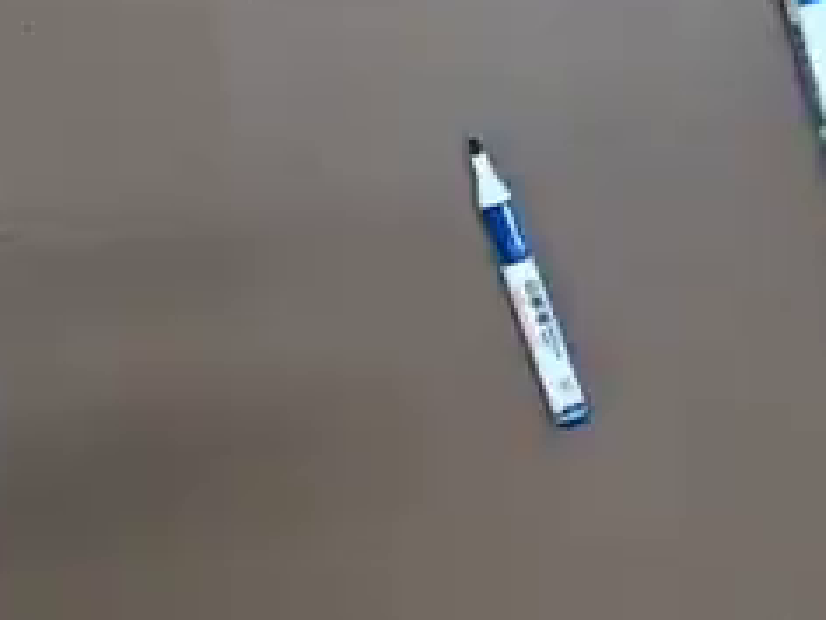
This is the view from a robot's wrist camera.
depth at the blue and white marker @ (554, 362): 61 cm
